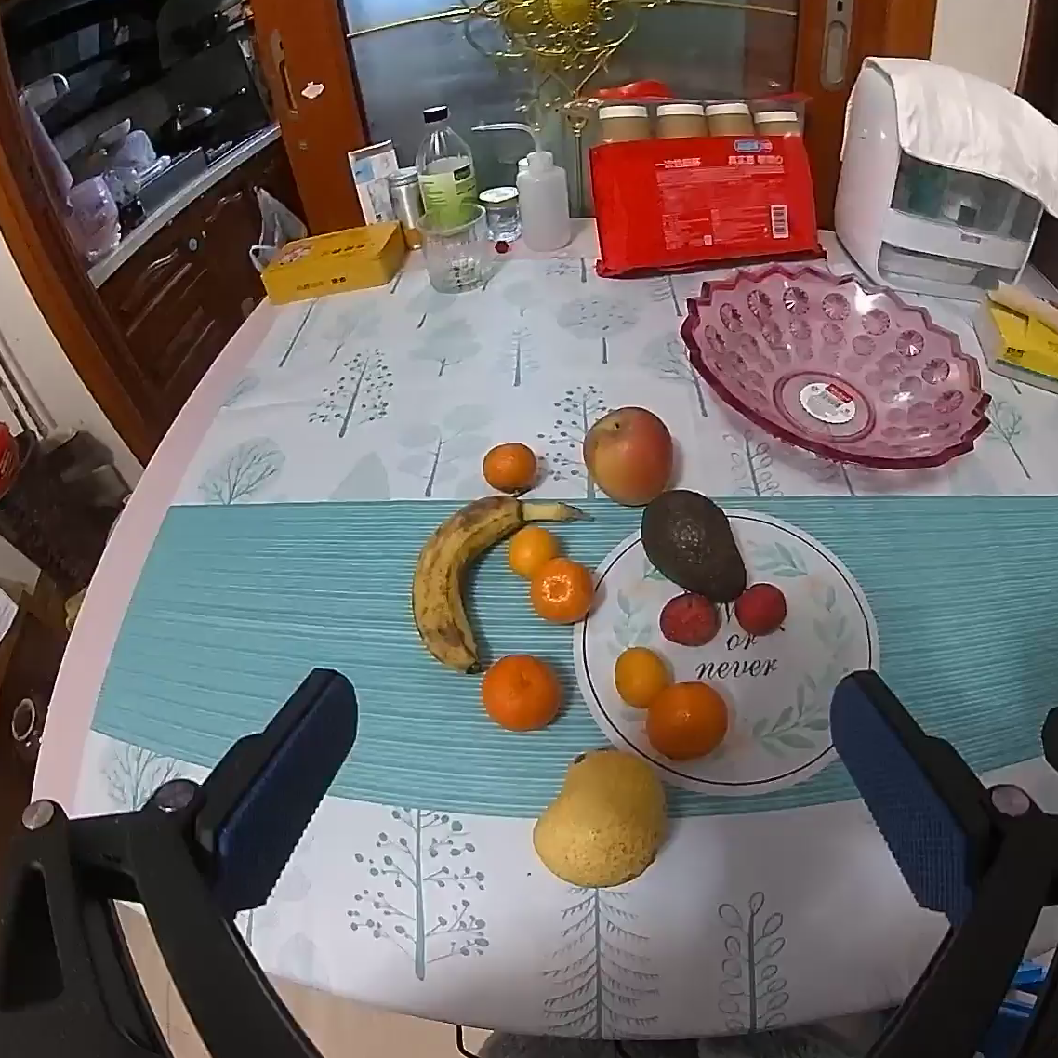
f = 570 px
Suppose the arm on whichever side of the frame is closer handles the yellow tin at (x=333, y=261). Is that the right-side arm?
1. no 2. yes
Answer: 1
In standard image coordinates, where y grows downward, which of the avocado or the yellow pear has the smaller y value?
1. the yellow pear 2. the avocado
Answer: 2
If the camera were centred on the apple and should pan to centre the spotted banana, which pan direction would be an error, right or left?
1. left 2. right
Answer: 2
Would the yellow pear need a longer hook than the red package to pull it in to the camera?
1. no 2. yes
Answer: 1
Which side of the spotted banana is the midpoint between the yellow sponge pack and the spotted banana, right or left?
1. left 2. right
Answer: 2
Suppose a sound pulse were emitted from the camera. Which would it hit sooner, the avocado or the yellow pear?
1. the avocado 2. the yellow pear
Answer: 2
